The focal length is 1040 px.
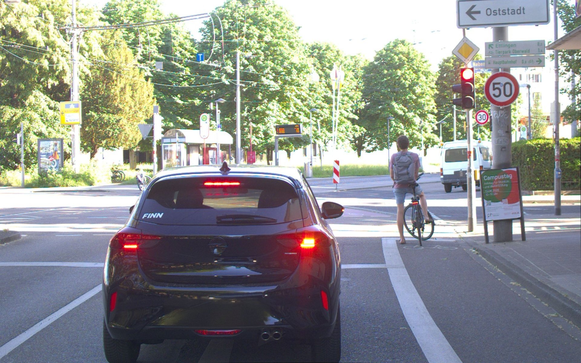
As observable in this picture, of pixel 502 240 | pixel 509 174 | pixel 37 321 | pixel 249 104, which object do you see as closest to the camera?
pixel 37 321

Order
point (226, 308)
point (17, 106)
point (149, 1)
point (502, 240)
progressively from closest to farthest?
1. point (226, 308)
2. point (502, 240)
3. point (17, 106)
4. point (149, 1)

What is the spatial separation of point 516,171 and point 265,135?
39886mm

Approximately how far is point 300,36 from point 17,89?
22986 millimetres

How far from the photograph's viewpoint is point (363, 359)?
25.8 ft

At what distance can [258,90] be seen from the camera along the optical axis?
77.0 metres

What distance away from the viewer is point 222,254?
22.2 feet

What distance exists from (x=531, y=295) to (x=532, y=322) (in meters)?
1.88

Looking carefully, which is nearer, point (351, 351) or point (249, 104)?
point (351, 351)

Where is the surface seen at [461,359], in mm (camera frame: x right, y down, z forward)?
(1305, 1364, 7837)

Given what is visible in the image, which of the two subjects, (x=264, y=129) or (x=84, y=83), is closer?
(x=84, y=83)

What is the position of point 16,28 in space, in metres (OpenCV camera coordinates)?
(-16.20, -8.81, 61.69)

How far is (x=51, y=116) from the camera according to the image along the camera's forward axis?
6128cm

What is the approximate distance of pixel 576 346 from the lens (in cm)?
843

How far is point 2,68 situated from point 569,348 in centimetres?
5537

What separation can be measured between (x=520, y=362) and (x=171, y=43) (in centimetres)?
6870

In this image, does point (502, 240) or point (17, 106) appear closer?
point (502, 240)

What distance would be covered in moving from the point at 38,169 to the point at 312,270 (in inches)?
2238

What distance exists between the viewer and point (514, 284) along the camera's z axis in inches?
488

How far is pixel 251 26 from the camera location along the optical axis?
73907mm

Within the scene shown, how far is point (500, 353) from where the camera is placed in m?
8.18

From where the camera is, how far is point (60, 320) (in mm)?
9601

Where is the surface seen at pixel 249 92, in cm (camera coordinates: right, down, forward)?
(-294, -636, 7759)
